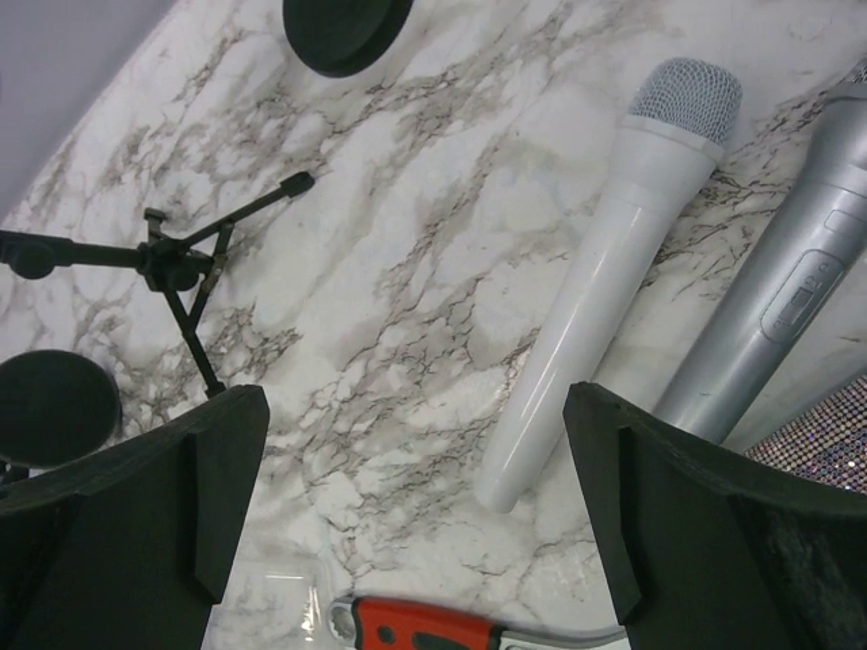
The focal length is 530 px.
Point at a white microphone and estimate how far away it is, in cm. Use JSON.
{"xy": [675, 129], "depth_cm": 21.5}
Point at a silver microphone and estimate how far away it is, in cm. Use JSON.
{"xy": [814, 240], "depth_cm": 20.0}
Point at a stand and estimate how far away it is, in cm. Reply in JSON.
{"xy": [167, 260], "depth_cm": 37.7}
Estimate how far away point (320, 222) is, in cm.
38.1
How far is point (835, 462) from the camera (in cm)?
20.1
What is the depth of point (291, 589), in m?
0.399
